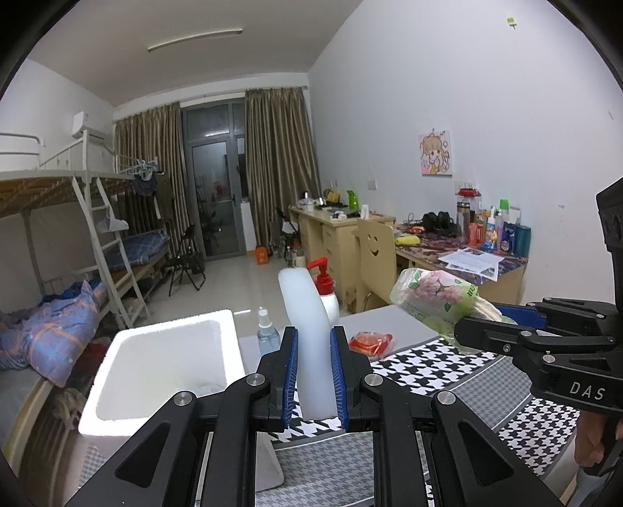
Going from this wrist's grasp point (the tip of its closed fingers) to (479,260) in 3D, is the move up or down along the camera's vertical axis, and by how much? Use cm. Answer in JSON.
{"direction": "up", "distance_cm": 8.0}

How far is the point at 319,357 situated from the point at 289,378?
0.129 feet

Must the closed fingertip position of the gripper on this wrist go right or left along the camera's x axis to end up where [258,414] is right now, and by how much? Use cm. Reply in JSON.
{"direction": "left", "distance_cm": 1.7}

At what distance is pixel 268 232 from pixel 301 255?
1.02 m

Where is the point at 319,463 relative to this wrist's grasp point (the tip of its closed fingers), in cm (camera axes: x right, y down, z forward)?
(0.7, 20.4, 9.9)

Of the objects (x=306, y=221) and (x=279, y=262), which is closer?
(x=306, y=221)

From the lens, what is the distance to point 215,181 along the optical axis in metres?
3.42

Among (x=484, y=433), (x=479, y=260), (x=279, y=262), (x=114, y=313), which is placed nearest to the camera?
(x=484, y=433)

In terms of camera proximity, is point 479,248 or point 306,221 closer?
point 479,248

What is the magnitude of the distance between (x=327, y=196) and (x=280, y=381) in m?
3.05

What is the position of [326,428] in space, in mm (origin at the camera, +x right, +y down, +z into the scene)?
(18, 218, 283)

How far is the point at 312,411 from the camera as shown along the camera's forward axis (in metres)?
0.10

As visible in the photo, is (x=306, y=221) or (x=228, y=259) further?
(x=228, y=259)

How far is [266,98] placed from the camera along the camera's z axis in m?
3.03

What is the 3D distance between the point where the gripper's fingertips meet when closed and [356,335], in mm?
351

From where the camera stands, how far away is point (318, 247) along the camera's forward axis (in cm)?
268.0

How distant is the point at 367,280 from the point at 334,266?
0.66m

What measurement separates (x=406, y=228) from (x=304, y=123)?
2.96 meters

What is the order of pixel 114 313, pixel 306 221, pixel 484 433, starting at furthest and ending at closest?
pixel 306 221
pixel 114 313
pixel 484 433

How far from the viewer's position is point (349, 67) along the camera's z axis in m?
1.91

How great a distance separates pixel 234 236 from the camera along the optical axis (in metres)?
3.78

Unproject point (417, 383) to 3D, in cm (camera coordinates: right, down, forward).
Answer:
(17.2, 18.3, 33.8)

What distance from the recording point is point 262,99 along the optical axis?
302.1cm

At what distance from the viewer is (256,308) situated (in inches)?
85.14

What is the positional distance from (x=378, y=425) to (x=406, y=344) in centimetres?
41.4

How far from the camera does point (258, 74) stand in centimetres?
286.7

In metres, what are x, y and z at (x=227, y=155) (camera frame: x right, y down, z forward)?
(-1.371, -1.862, 3.337)
